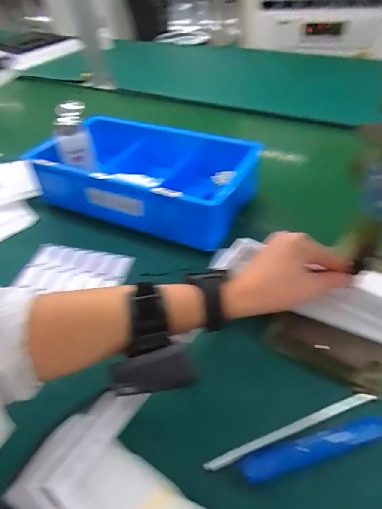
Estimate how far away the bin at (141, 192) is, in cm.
57.4
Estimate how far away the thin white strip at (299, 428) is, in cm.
32.7
